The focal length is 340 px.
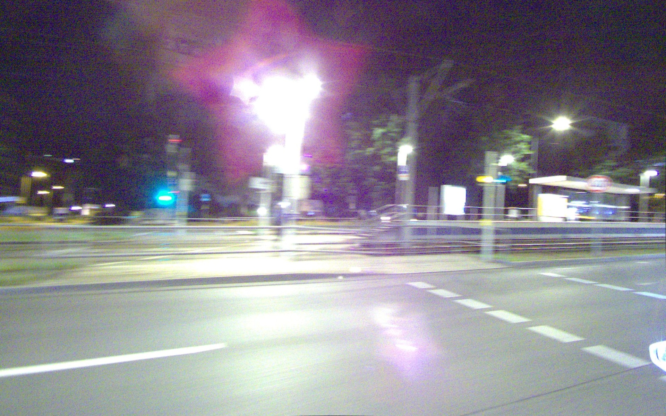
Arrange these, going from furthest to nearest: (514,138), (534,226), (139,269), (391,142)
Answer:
(514,138) → (391,142) → (534,226) → (139,269)

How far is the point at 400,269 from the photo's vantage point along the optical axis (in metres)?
8.11

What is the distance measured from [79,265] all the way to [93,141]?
120ft

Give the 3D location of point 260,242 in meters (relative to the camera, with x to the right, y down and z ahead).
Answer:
(-3.01, 1.25, 13.72)

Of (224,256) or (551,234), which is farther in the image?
(551,234)

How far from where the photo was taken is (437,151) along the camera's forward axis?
45761 mm

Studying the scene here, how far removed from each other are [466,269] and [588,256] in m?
5.33

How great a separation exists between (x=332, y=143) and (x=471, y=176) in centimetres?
1606

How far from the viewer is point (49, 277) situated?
5718mm

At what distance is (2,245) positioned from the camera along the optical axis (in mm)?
11550

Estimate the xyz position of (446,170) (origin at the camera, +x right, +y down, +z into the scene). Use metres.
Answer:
(12.58, -4.36, 38.78)

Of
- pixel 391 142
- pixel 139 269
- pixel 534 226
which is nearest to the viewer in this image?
pixel 139 269

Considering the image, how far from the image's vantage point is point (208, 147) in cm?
3519

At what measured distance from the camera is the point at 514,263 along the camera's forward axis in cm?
945

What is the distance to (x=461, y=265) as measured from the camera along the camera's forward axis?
8866 mm

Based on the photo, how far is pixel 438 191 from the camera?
47.6m

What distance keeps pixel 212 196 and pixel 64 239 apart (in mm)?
27385

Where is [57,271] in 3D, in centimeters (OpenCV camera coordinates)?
(-518, 109, 636)

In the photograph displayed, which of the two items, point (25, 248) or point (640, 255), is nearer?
point (25, 248)

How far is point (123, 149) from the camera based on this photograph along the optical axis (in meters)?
31.8

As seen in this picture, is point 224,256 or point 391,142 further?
point 391,142

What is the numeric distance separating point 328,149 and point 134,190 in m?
18.7

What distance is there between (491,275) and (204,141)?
3379cm
